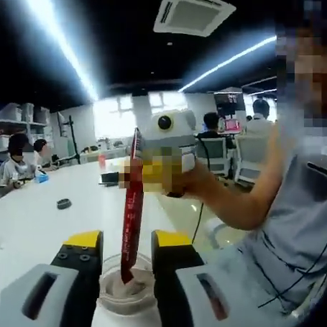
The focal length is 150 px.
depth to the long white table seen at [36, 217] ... 18.4 in
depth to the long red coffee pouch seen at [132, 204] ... 4.9 in
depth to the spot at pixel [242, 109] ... 101.3 in
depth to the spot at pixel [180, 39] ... 83.4 in
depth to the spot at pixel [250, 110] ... 205.5 in
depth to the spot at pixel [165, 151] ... 9.5 in
